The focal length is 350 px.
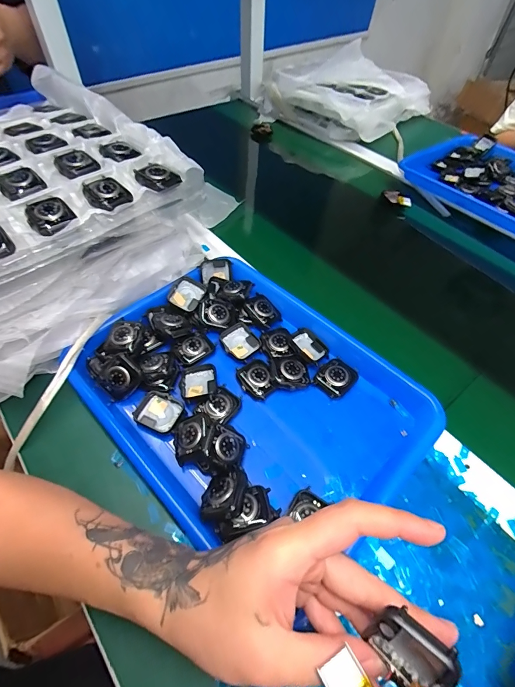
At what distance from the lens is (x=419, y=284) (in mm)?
1097

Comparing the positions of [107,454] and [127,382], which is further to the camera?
[107,454]

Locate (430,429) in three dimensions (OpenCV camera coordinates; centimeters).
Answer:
(16.3, 8.2, 32.8)

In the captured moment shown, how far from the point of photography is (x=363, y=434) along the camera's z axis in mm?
347

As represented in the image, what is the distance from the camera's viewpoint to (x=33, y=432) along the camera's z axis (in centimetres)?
33.6

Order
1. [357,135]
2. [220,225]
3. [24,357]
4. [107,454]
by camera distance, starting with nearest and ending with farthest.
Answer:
[24,357], [107,454], [220,225], [357,135]

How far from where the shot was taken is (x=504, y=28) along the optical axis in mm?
1940

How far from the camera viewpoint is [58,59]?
1.651 feet

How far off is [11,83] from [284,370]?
2.428 ft

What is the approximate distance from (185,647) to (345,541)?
0.102m

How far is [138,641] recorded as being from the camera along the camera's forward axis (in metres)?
0.244

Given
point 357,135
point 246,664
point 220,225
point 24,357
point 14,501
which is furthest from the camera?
point 357,135

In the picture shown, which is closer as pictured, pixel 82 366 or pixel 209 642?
pixel 209 642

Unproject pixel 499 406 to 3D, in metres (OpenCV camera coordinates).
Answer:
(0.299, 0.078, 0.427)

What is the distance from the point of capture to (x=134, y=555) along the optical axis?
0.213 m

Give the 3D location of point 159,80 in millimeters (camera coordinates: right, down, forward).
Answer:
(-372, -999, 1317)

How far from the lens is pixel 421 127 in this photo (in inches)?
32.74

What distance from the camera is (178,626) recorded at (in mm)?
184

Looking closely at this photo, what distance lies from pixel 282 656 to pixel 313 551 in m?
0.051

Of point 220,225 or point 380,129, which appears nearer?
point 220,225

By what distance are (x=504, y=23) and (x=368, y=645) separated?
9.530ft

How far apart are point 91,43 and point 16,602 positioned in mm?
1603

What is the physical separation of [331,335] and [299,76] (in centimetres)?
64.8
